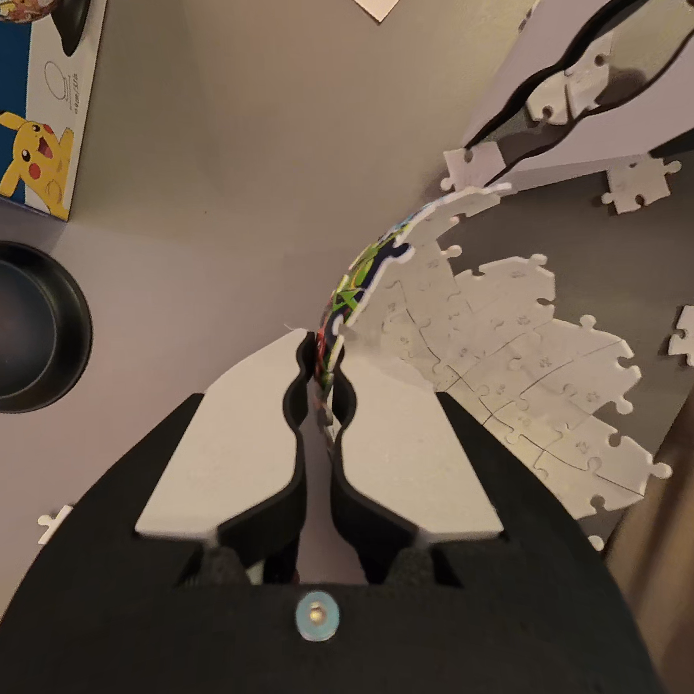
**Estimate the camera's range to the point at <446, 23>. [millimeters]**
194

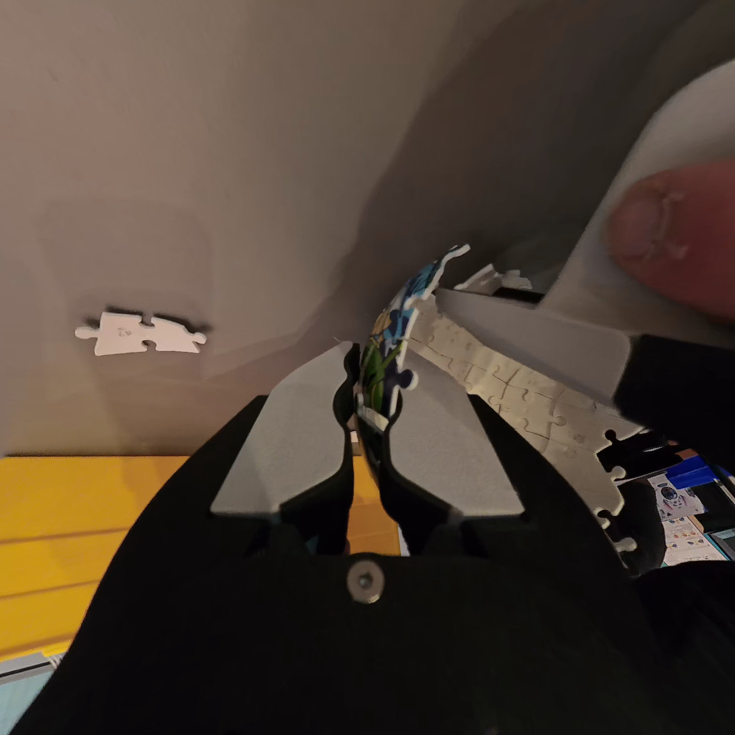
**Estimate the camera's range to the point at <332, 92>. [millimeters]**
84

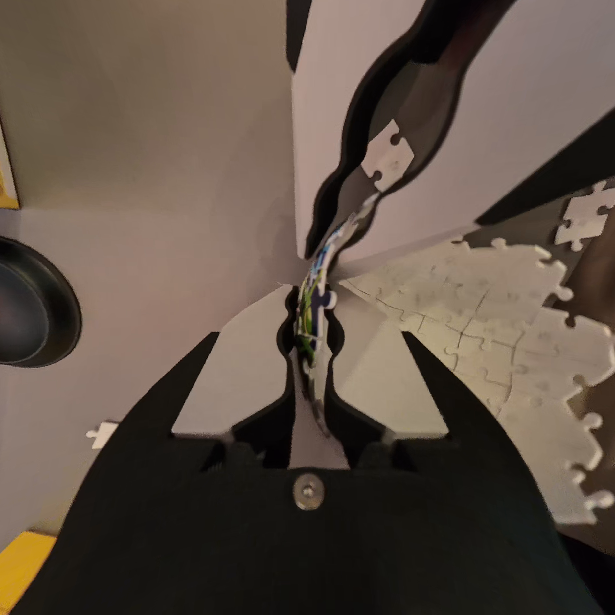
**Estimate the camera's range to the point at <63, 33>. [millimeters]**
135

